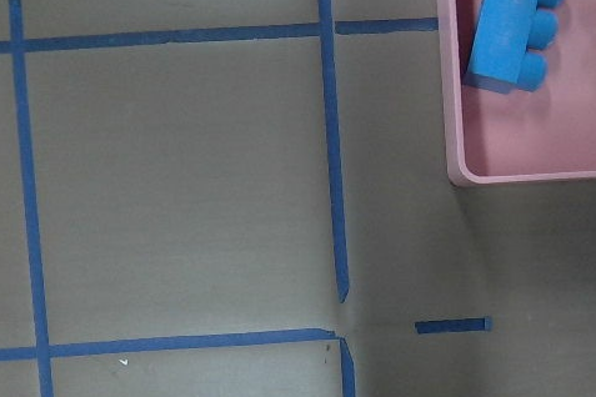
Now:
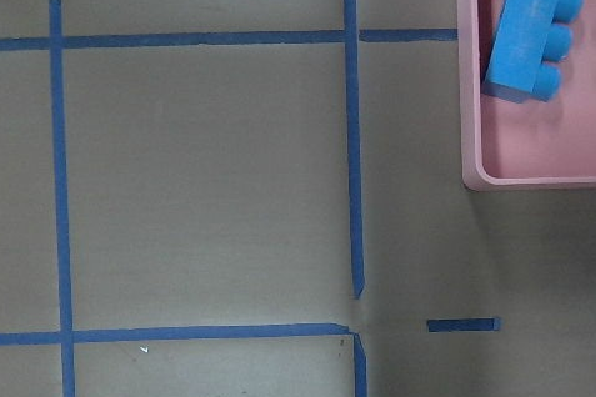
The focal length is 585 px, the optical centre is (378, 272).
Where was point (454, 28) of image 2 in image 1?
[434, 17]
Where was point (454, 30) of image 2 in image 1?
[434, 19]
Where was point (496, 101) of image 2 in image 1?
[480, 93]
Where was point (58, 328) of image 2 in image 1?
[33, 343]
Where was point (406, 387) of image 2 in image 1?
[396, 392]
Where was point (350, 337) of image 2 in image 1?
[336, 342]
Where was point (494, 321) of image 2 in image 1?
[484, 321]
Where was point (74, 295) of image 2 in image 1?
[49, 308]
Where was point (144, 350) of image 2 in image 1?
[123, 362]
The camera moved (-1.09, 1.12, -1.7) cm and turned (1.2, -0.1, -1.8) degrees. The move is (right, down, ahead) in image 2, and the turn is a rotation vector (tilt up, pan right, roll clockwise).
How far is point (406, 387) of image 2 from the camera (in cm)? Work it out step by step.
In image 1: (396, 392)
Lens distortion: small
Without the rotation = (396, 392) rotated by (-1.2, 0.1, 1.8) degrees = (393, 405)
Parallax in y = 405 - 387 = 18 px
Pixels from centre = 405 - 272 = 133 px
Depth = (focal length * move down - pixels from centre * move ahead) / parallax = (585 * 1.12 - 133 * (-1.7)) / 18 = (655.2 - (-226.1)) / 18 = 881.3 / 18 = 49.0 cm
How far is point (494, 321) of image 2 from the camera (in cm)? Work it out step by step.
In image 1: (484, 321)
Lens distortion: small
Without the rotation = (484, 321) rotated by (-1.2, 0.1, 1.8) degrees = (483, 337)
Parallax in y = 337 - 321 = 16 px
Pixels from centre = 337 - 272 = 65 px
Depth = (focal length * move down - pixels from centre * move ahead) / parallax = (585 * 1.12 - 65 * (-1.7)) / 16 = (655.2 - (-110.5)) / 16 = 765.7 / 16 = 47.9 cm
